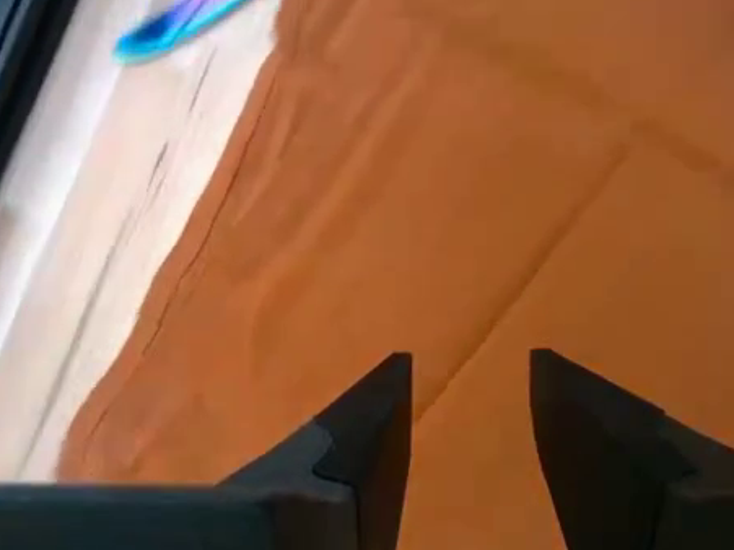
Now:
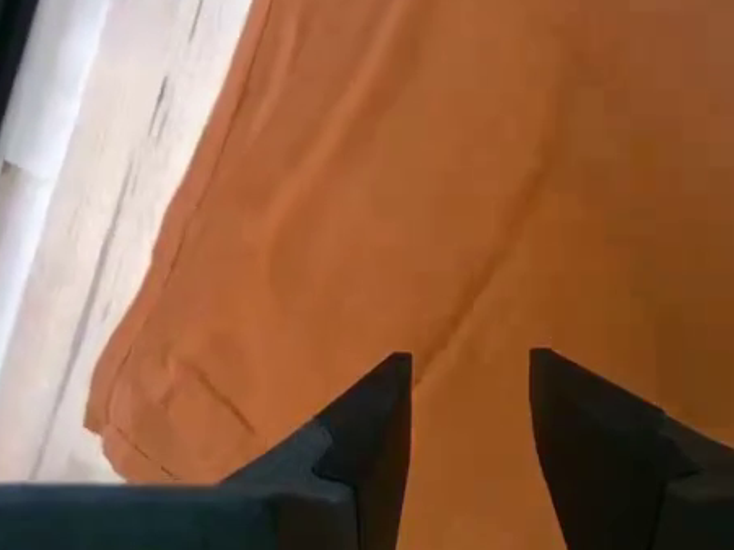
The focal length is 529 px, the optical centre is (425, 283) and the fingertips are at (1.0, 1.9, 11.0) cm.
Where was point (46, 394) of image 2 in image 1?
[18, 445]
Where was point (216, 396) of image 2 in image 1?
[190, 455]
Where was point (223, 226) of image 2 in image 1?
[211, 289]
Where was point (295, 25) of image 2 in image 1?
[291, 112]
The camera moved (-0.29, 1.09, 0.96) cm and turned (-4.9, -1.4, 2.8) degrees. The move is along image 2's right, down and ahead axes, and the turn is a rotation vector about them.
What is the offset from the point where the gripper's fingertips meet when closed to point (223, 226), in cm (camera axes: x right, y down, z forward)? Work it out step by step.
Match in image 1: (211, 289)
Lens distortion: small
With the camera's turn undone = (211, 289) rotated by (4.9, 1.4, -2.8) degrees = (225, 254)
Disparity in y = 254 − 226 = 28 px
Pixels from centre = 254 − 283 = -29 px
Depth = (focal length × move down − pixels from centre × move ahead) ÷ disparity = (529 × 1.09 − (-29) × 0.96) ÷ 28 = (576.61 − (-27.84)) ÷ 28 = 604.45 ÷ 28 = 21.6 cm
Right of the camera = (x − centre x) × depth ÷ focal length = (223 − 425) × 21.6 ÷ 529 = -8.2 cm
Down from the camera = (y − centre y) × depth ÷ focal length = (226 − 283) × 21.6 ÷ 529 = -2.3 cm
Offset = (right, down, depth) − fingertips = (-8.2, -2.3, 21.6) − (1.0, 1.9, 11.0) = (-9.2, -4.2, 10.6) cm
Between the fingers? no
